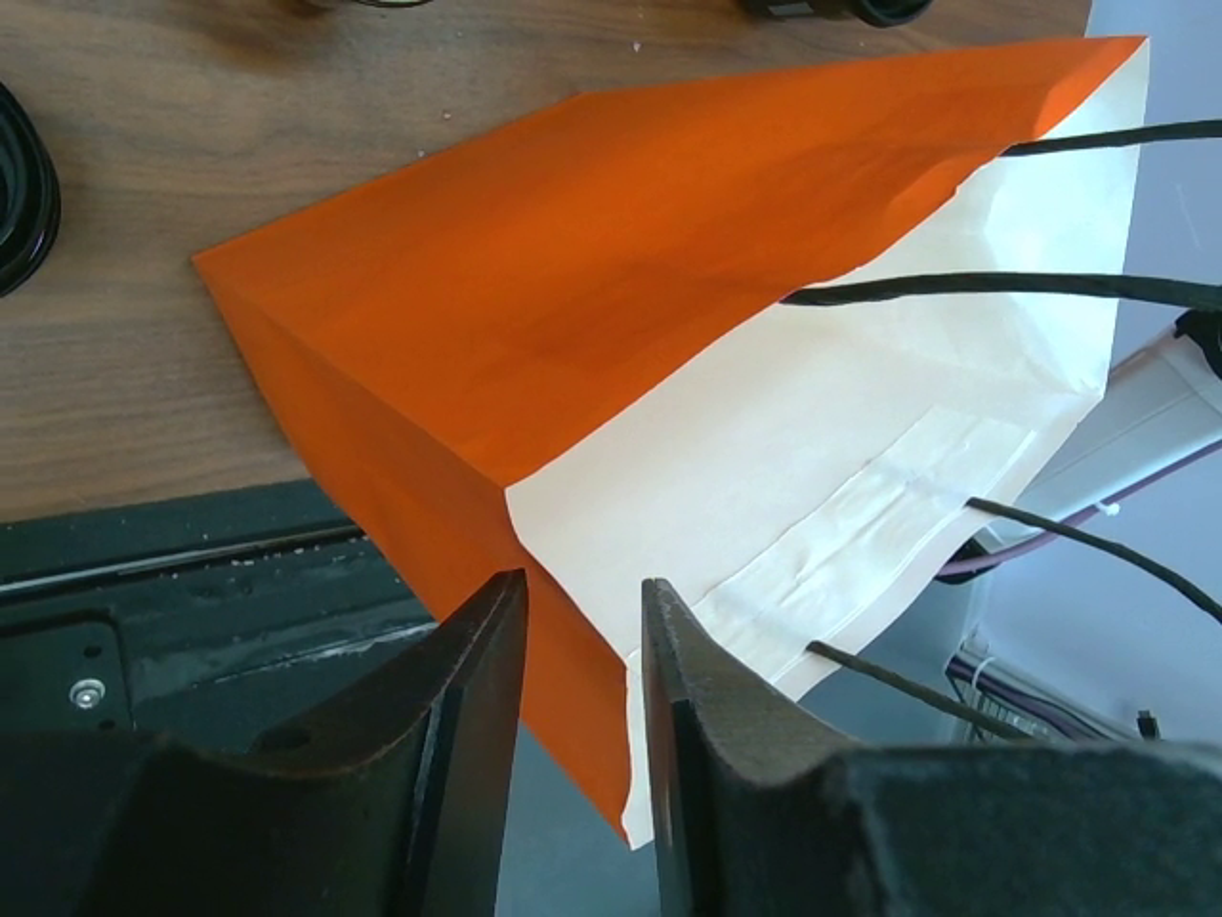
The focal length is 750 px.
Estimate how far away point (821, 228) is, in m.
0.163
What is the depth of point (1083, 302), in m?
0.227
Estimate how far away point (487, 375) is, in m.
0.156
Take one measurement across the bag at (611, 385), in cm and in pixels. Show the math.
Real size ≈ 23.6 cm
Opposite edges: (398, 569), (1006, 46)
Size in pixels = √((1006 − 398)² + (569 − 46)²) = 802 px
